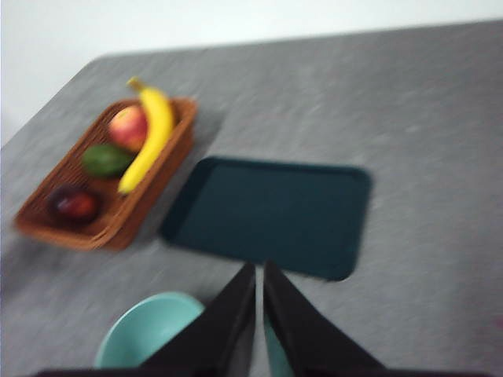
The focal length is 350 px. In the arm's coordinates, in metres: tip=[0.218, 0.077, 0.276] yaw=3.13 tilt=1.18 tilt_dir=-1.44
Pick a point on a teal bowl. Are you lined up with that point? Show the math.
Teal bowl: pixel (151, 323)
Where the gripper would land if lowered straight down: below the picture
Offset right in the picture ≈ -0.194 m
Offset up in the picture ≈ 0.101 m
Picture right, in the arm's axes = (cos(yaw), sin(yaw)) = (cos(3.13), sin(3.13)) = (-1.000, 0.012)
Picture up, in the arm's axes = (-sin(yaw), cos(yaw)) = (-0.012, -1.000)
Move = offset right * picture right + offset up * picture up = -0.194 * (-1.000, 0.012) + 0.101 * (-0.012, -1.000) = (0.193, -0.103) m
New position = tip + move = (0.218, 0.077) + (0.193, -0.103) = (0.411, -0.026) m
Distance to move = sqrt(0.193^2 + (-0.103)^2) = 0.219 m
Lined up (within 0.02 m)? 0.219 >= 0.02, so no
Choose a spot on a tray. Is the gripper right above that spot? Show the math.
Tray: pixel (114, 229)
Where the gripper would land if lowered straight down: below the picture
Offset right in the picture ≈ -0.245 m
Offset up in the picture ≈ 0.208 m
Picture right, in the arm's axes = (cos(yaw), sin(yaw)) = (cos(3.13), sin(3.13)) = (-1.000, 0.012)
Picture up, in the arm's axes = (-sin(yaw), cos(yaw)) = (-0.012, -1.000)
Move = offset right * picture right + offset up * picture up = -0.245 * (-1.000, 0.012) + 0.208 * (-0.012, -1.000) = (0.243, -0.211) m
New position = tip + move = (0.218, 0.077) + (0.243, -0.211) = (0.461, -0.134) m
Distance to move = sqrt(0.243^2 + (-0.211)^2) = 0.322 m
Lined up (within 0.02 m)? 0.322 >= 0.02, so no
